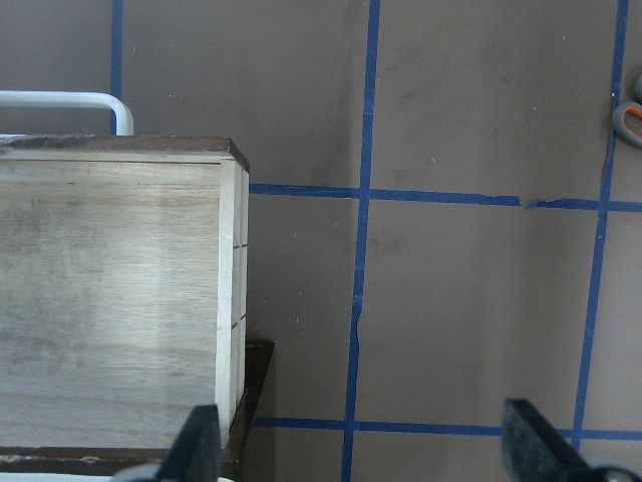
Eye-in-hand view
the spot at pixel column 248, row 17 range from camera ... 17.3 inches.
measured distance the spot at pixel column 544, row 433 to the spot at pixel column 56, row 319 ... 13.3 inches.
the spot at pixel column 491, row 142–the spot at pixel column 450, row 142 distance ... 1.5 inches.
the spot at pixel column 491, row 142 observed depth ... 17.8 inches.
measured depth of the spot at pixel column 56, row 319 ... 13.5 inches.
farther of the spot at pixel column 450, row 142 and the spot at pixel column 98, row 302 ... The spot at pixel column 450, row 142.
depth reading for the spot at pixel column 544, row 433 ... 4.8 inches.
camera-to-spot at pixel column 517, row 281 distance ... 18.4 inches.
